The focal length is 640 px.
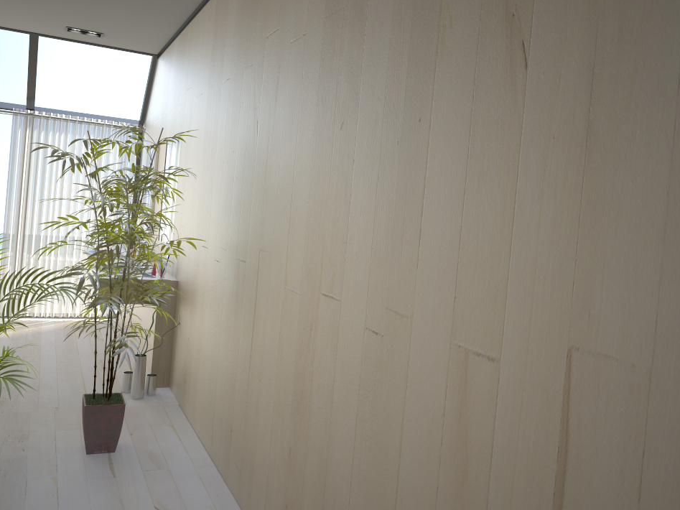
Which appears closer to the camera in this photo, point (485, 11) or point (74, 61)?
point (485, 11)

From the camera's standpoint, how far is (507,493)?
4.38 feet

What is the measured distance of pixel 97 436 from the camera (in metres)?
3.37

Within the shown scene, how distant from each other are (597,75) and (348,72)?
112 cm

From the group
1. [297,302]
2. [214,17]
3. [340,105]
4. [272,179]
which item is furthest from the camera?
[214,17]

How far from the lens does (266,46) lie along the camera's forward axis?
3.00 metres

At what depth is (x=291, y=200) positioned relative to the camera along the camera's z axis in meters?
2.58

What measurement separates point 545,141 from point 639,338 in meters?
0.43

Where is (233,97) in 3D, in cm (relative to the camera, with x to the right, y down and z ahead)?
(-60, -88, 351)

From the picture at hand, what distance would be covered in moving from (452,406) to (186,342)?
299 cm

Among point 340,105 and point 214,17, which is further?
point 214,17

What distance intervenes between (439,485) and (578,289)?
647mm

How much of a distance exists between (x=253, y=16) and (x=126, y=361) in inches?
125

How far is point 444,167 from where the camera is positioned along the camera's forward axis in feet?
5.23

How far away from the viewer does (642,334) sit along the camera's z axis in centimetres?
105

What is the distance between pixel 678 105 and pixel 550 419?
614 mm

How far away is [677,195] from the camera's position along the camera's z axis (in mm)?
999

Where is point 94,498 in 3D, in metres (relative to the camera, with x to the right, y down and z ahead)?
(-1.10, 1.09, 2.91)

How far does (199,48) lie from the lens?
4.44 metres

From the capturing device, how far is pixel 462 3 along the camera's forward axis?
155 centimetres

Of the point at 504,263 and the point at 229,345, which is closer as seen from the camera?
the point at 504,263

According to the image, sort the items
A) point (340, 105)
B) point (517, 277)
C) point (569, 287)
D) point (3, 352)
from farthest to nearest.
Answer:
point (3, 352), point (340, 105), point (517, 277), point (569, 287)

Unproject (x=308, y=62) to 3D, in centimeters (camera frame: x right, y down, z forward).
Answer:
(-13, -76, 249)
